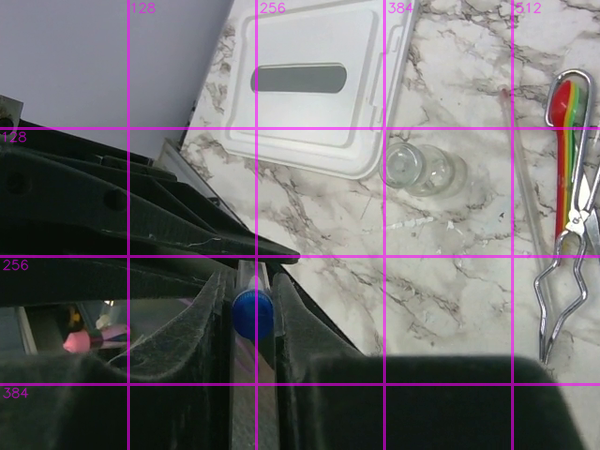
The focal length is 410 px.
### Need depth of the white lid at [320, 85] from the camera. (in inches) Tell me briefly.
Relative to the camera, the white lid at [320, 85] sits at a depth of 19 in.

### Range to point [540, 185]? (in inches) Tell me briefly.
The z-distance from the camera to point [540, 185] is 14 in.

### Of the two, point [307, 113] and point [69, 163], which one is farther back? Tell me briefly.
Comparing point [307, 113] with point [69, 163], the object at greater depth is point [307, 113].

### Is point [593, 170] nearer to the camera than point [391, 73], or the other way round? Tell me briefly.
Depth-wise, of point [391, 73] and point [593, 170], the nearer is point [593, 170].

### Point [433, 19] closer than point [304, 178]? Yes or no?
yes

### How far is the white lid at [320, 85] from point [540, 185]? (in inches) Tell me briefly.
The distance separating the white lid at [320, 85] and point [540, 185] is roughly 10 in.

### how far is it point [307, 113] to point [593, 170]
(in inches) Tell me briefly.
Taking depth into account, point [307, 113] and point [593, 170] are 12 in apart.

